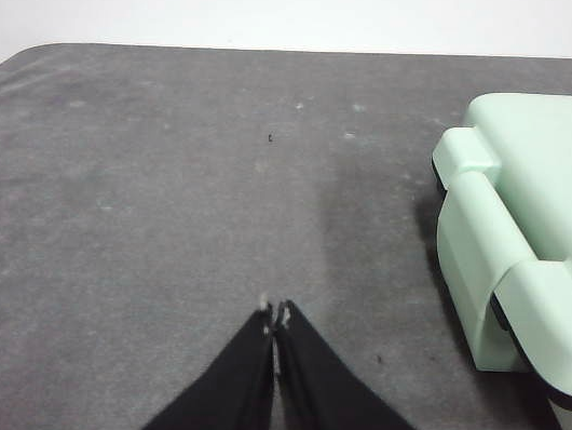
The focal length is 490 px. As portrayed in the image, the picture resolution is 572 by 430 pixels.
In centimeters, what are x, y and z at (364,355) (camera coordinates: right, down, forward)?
(4.0, 7.3, 25.8)

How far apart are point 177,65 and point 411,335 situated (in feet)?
1.570

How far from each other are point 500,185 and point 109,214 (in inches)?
10.07

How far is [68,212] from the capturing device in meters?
0.351

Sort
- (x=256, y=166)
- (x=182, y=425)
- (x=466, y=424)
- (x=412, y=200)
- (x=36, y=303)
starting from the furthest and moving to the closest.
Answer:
(x=256, y=166) > (x=412, y=200) > (x=36, y=303) > (x=466, y=424) > (x=182, y=425)

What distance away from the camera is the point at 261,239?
333 mm

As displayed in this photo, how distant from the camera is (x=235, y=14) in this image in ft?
2.141

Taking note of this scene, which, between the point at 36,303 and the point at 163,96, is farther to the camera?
the point at 163,96

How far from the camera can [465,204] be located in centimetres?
25.4

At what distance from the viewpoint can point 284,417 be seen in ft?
0.736

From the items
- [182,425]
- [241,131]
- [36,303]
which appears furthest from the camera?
[241,131]

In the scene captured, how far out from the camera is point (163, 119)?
1.584ft

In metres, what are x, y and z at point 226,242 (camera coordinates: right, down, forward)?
(-0.040, 0.019, 0.329)

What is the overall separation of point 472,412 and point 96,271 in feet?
0.727

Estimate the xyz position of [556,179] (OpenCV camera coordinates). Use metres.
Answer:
(0.129, -0.017, 0.238)

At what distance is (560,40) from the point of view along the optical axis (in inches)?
26.45

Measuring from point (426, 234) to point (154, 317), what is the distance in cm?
18.9

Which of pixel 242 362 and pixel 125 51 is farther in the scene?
pixel 125 51

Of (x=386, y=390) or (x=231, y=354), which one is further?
(x=386, y=390)

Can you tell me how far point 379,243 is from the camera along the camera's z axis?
33.3cm

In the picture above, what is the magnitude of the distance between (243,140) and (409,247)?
0.634 ft

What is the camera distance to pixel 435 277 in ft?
1.012

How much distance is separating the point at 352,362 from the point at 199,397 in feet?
0.612
